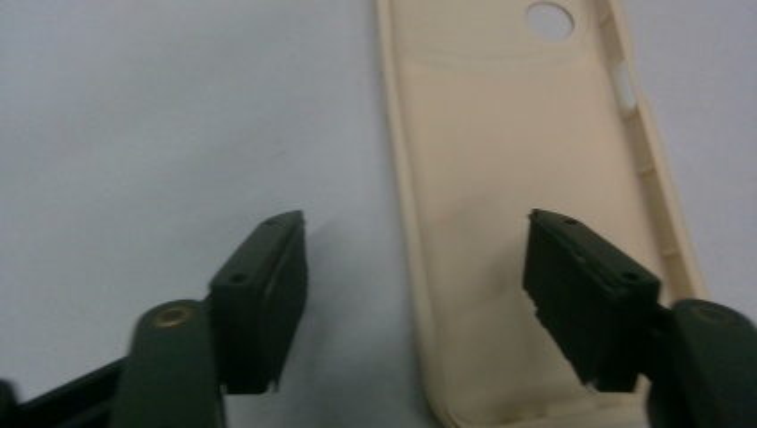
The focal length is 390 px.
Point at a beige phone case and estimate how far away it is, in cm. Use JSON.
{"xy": [524, 134], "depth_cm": 13.2}
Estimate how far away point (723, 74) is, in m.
0.14
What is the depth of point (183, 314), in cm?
6.4
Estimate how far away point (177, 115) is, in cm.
12.7
